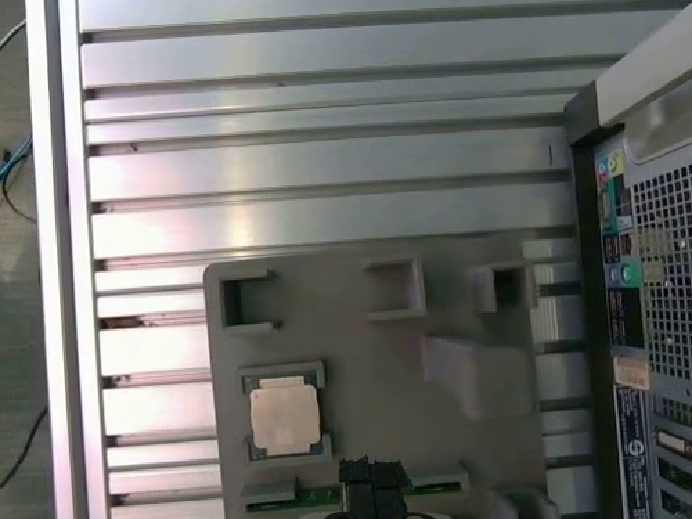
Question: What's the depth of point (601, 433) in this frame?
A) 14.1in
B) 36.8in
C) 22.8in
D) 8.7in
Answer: A) 14.1in

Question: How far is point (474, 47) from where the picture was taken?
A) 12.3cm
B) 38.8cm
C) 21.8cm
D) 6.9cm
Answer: B) 38.8cm

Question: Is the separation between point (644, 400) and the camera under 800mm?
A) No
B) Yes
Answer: B) Yes

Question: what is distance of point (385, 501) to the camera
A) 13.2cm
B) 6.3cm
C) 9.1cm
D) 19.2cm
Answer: A) 13.2cm

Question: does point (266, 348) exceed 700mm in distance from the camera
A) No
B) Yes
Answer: A) No

